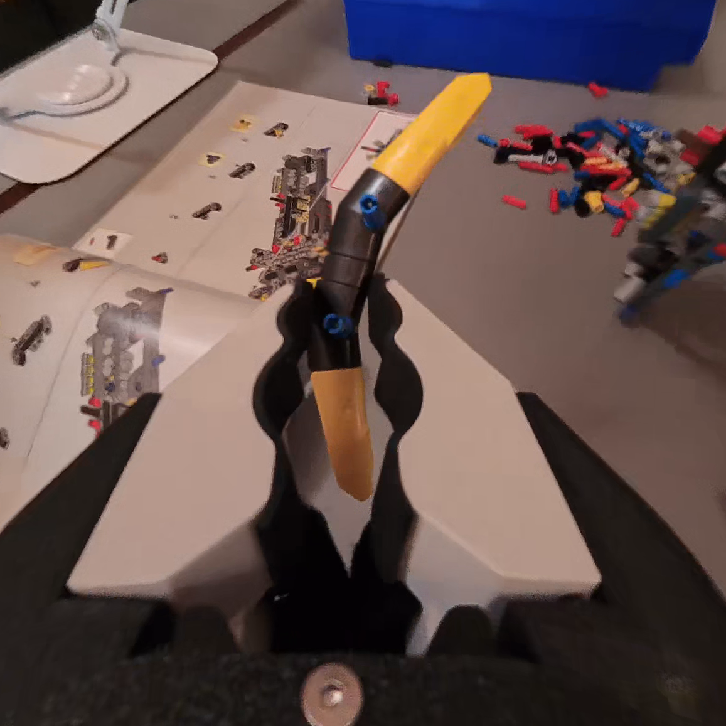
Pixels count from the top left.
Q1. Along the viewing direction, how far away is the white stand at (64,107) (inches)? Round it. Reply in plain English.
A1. That's 16 in.

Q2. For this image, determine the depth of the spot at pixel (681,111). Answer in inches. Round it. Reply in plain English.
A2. About 16 in.

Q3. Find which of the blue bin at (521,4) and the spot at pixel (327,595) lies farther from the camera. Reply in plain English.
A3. That would be the blue bin at (521,4).

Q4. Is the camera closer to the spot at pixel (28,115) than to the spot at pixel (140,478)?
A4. Nope.

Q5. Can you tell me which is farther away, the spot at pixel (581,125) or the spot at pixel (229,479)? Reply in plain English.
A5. The spot at pixel (581,125).

